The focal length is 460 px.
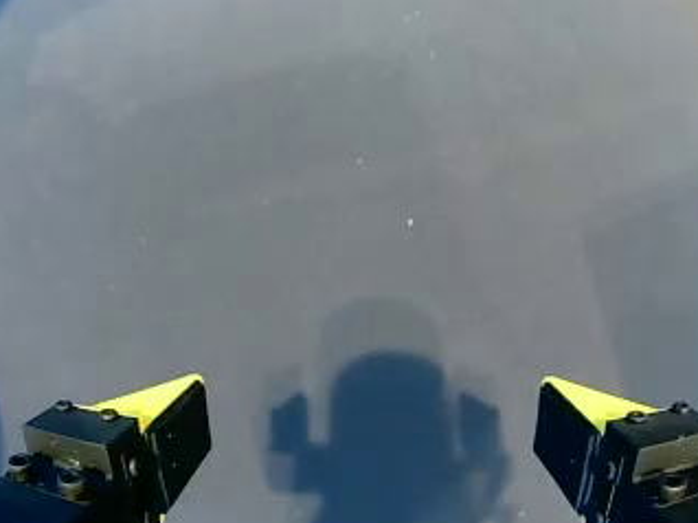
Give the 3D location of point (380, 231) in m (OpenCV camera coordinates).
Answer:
(0.018, -0.017, 0.266)

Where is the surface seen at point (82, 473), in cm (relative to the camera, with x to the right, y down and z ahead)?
(-5.0, 4.1, 7.0)

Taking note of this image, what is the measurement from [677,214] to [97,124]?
41.5 cm

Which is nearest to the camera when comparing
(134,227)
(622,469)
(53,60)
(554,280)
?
(622,469)

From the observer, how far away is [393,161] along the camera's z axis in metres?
0.27

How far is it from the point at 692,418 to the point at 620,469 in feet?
0.06

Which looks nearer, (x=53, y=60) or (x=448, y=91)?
(x=448, y=91)

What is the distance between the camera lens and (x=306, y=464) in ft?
0.81

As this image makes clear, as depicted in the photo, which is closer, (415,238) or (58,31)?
(415,238)

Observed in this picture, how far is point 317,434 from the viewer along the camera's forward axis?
0.25 m

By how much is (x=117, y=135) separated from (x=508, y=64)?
277 mm

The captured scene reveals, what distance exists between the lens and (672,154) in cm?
26.0

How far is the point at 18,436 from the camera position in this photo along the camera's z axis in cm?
25.8

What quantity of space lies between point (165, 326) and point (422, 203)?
172mm

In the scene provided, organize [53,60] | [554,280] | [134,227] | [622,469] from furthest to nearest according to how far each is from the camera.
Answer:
[53,60] > [134,227] > [554,280] > [622,469]

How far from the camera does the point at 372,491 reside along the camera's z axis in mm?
242

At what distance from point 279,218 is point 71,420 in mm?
204

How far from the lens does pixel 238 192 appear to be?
0.28 metres

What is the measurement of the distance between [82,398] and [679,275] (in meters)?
0.40

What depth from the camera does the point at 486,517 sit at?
0.23 metres

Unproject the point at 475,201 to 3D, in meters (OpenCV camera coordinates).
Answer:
(0.075, -0.035, 0.265)

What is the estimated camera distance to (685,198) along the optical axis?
255 mm
